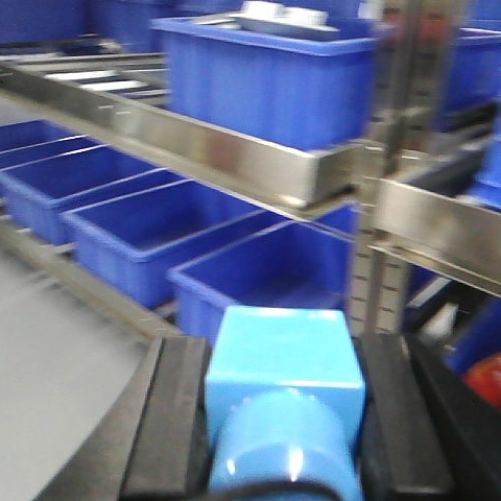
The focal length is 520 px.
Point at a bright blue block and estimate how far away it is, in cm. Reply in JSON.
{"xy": [270, 349], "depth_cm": 10.7}
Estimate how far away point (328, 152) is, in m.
0.758
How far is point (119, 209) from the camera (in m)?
1.567
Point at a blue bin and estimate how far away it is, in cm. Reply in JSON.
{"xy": [133, 237], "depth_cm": 161.8}
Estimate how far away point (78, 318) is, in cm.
173.7
